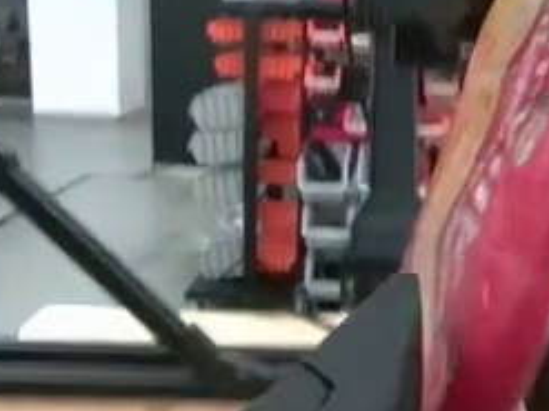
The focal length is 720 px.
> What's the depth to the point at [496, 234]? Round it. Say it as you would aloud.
Eight centimetres.
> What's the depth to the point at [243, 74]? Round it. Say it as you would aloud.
Two hundred fifty-four centimetres.
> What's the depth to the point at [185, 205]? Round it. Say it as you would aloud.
Three hundred eighty-two centimetres.
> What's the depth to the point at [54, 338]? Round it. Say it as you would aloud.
Seventy-one centimetres.
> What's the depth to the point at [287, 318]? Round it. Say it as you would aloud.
Seventy-six centimetres.
